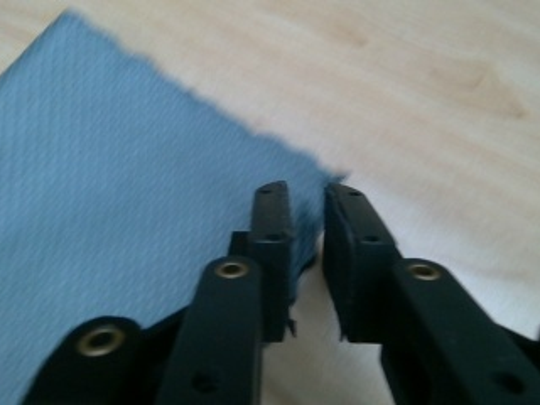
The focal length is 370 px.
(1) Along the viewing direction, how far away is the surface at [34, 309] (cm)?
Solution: 10.4 cm.
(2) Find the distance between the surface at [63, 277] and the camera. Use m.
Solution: 0.101 m.
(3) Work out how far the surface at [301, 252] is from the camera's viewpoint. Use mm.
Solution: 97 mm.
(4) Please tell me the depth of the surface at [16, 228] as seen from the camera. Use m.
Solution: 0.111 m.
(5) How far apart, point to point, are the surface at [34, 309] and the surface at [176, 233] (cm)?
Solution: 4.7 cm.
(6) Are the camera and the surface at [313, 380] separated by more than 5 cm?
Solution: Yes.
